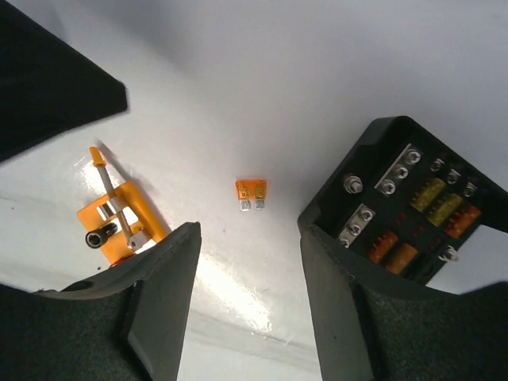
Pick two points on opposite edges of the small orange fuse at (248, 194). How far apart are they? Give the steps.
Actual size ≈ 1.8 cm
Edge pixels: (238, 195), (266, 194)
Size in the image = √((266 - 238)² + (195 - 194)²) = 28 px
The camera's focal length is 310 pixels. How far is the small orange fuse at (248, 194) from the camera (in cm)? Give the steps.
Distance from the camera = focal length · actual size / size in the image = 310 · 1.8 / 28 = 19.9 cm
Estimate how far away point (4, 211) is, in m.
0.20
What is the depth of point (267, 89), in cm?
18.5
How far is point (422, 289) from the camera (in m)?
0.07
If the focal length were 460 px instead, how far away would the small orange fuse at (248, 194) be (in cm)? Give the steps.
Distance from the camera = focal length · actual size / size in the image = 460 · 1.8 / 28 = 29.6 cm
